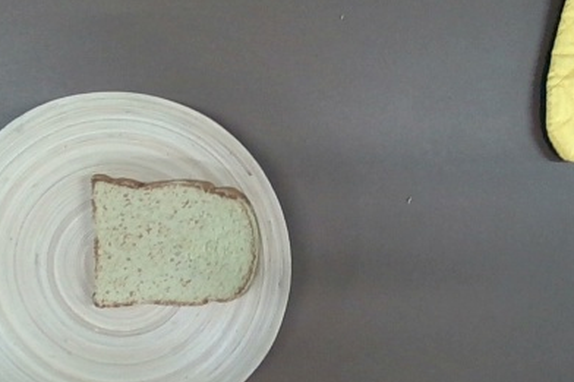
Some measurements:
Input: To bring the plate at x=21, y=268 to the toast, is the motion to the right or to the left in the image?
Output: Right.
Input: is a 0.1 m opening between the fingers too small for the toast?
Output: Yes.
